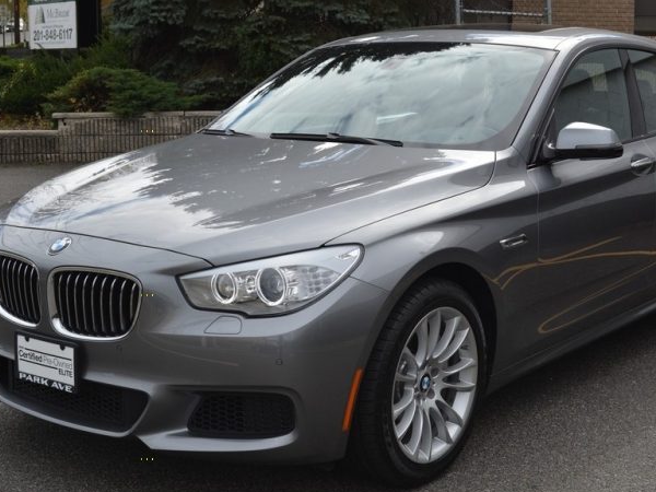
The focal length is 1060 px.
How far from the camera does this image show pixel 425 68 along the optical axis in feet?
16.3

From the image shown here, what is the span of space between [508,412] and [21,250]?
220 cm

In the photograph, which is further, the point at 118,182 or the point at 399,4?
the point at 399,4

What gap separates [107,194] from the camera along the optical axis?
410 cm

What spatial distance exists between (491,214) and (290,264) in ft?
3.33

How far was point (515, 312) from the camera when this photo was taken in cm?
423

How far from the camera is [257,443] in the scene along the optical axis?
3468 mm

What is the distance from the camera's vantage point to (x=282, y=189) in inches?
155

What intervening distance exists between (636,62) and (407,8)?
968 cm

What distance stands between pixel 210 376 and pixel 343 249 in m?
0.60

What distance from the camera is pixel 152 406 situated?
3471 millimetres

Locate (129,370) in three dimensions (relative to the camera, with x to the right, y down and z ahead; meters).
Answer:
(-0.65, 0.41, 3.48)

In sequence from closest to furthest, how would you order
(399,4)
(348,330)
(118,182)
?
(348,330) < (118,182) < (399,4)

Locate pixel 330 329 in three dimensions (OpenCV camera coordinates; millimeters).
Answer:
(9, 267, 3390)

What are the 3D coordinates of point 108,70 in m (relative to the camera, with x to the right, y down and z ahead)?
(-2.72, -2.18, 13.21)

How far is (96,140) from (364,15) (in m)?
3.80

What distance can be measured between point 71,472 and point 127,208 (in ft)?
3.32

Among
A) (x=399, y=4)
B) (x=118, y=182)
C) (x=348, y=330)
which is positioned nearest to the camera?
(x=348, y=330)

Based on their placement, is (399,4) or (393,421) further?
(399,4)

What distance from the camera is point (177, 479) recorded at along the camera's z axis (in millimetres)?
3942

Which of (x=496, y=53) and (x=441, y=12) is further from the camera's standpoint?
(x=441, y=12)

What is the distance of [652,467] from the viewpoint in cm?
406

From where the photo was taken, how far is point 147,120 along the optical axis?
12.8 meters
